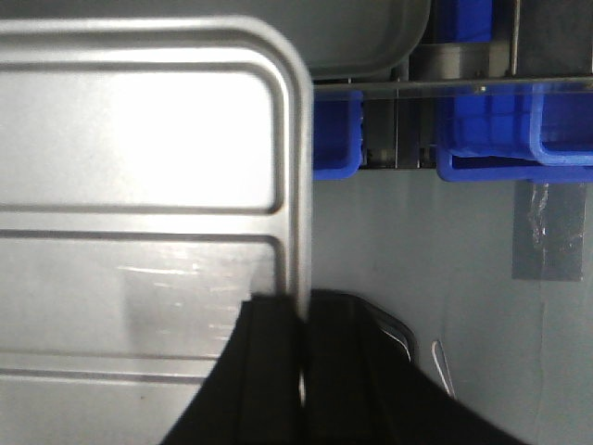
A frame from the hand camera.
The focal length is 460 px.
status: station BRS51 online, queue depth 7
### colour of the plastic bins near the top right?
blue

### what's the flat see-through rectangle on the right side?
a piece of clear plastic or tape

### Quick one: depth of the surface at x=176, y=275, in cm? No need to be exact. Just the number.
13

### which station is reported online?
Station BRS51 is online.

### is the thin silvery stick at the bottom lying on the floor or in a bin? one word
floor

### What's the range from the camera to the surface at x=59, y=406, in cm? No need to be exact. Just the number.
14

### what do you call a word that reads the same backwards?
a palindrome

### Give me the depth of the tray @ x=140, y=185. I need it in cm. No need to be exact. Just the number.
12

